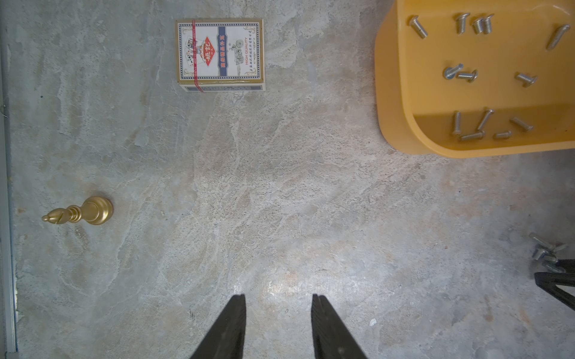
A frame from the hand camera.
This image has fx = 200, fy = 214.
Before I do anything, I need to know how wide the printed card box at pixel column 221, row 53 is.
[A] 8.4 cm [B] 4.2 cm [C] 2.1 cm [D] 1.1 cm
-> [A] 8.4 cm
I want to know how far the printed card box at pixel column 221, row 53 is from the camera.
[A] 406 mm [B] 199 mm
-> [B] 199 mm
